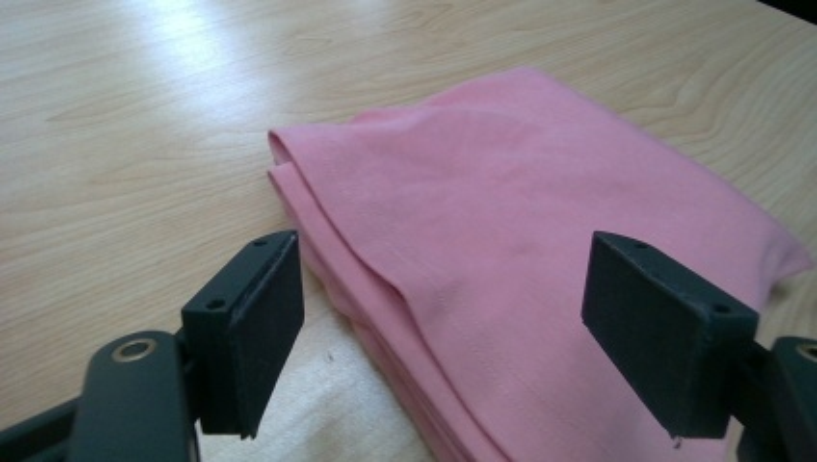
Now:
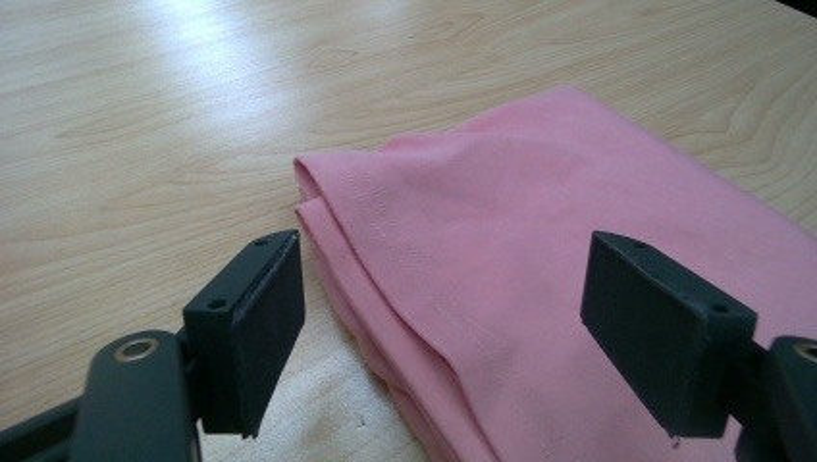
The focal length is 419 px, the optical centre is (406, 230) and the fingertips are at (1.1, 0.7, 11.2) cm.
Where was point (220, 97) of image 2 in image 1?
[202, 83]
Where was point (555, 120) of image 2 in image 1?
[512, 95]
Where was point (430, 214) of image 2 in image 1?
[391, 175]
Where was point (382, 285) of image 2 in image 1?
[345, 234]
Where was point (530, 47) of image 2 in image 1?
[495, 33]
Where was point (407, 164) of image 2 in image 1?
[371, 133]
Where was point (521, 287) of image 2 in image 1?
[471, 235]
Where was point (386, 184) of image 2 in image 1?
[351, 149]
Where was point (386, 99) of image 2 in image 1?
[357, 81]
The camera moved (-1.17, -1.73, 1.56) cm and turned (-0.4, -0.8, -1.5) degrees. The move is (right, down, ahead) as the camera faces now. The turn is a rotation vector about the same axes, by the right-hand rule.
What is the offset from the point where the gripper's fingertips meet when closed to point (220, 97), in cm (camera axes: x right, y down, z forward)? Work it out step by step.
In image 1: (202, 83)
Lens distortion: small
Without the rotation = (202, 83) rotated by (0.4, 0.8, 1.5) degrees = (213, 75)
Shift in y = 75 - 97 = -22 px
Pixels from centre = 75 - 230 = -155 px
Depth = (focal length * move down - pixels from centre * move ahead) / shift = (419 * (-1.73) - (-155) * 1.56) / (-22) = (-724.87 - (-241.8)) / (-22) = -483.07 / (-22) = 22.0 cm
Right of the camera = (x - centre x) * depth / focal length = (220 - 406) * 22.0 / 419 = -9.8 cm
Down from the camera = (y - centre y) * depth / focal length = (97 - 230) * 22.0 / 419 = -7.0 cm
From the fingertips = (right, down, depth) - fingertips = (-9.8, -7.0, 22.0) - (1.1, 0.7, 11.2) = (-10.9, -7.7, 10.8) cm
Between the fingers? no
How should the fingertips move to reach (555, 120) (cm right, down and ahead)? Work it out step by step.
In image 1: (512, 95)
Lens distortion: small
Without the rotation = (512, 95) rotated by (0.4, 0.8, 1.5) degrees = (522, 94)
Shift in x = 522 - 555 = -33 px
Pixels from centre = 522 - 406 = 116 px
Depth = (focal length * move right - pixels from centre * move ahead) / shift = (419 * (-1.17) - 116 * 1.56) / (-33) = (-490.23 - 180.96) / (-33) = -671.19 / (-33) = 20.3 cm
Right of the camera = (x - centre x) * depth / focal length = (555 - 406) * 20.3 / 419 = 7.2 cm
Down from the camera = (y - centre y) * depth / focal length = (120 - 230) * 20.3 / 419 = -5.3 cm
From the fingertips = (right, down, depth) - fingertips = (7.2, -5.3, 20.3) - (1.1, 0.7, 11.2) = (6.1, -6.0, 9.1) cm
Between the fingers? no
